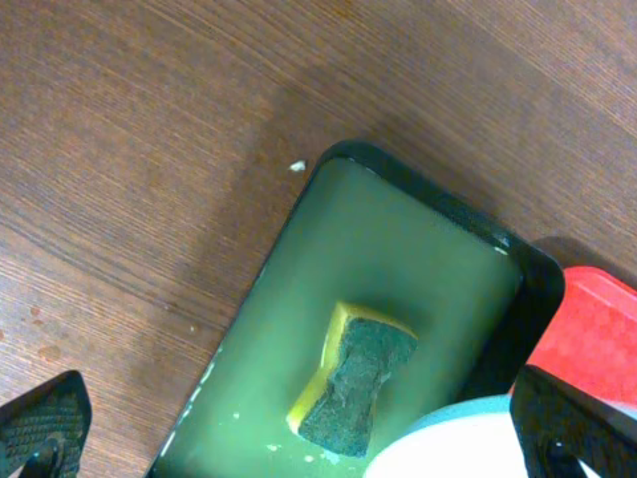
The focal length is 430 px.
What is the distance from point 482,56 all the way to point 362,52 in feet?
0.28

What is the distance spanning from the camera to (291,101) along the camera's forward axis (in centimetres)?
27.8

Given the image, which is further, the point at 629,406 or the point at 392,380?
the point at 629,406

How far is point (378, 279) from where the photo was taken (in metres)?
0.30

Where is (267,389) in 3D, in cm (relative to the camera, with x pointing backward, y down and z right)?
(-29.6, 10.4, -3.6)

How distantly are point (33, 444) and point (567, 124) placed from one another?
360 mm

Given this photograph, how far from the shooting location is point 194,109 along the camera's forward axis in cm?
26.7

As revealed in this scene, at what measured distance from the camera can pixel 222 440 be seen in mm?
294

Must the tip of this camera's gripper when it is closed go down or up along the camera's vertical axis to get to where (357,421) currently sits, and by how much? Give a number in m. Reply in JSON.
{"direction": "down", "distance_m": 0.087}

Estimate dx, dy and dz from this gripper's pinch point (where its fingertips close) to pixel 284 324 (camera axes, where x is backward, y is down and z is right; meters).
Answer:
(-0.197, 0.024, -0.019)

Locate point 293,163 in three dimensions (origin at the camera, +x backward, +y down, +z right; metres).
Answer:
(-0.283, -0.049, -0.016)

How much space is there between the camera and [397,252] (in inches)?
11.84

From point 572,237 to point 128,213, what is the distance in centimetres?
32.1

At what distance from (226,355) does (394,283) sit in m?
0.12

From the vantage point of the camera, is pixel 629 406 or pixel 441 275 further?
pixel 629 406

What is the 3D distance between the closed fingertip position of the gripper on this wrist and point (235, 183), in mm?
201

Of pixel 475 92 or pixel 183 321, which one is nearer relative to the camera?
pixel 183 321

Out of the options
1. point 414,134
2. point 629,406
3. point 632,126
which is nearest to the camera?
point 414,134

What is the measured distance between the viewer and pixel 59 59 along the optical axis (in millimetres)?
248

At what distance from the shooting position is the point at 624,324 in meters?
0.35

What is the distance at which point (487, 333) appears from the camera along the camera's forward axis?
322 mm

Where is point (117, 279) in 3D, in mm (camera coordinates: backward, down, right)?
(-270, 26, -128)

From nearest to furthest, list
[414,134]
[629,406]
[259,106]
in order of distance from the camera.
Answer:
1. [259,106]
2. [414,134]
3. [629,406]

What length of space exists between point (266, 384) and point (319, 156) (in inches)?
6.28

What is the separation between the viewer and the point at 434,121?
0.983ft

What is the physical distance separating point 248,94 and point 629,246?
0.31m

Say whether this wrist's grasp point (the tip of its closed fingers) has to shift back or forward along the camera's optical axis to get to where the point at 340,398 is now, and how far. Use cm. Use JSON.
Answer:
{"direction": "forward", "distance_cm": 18.6}
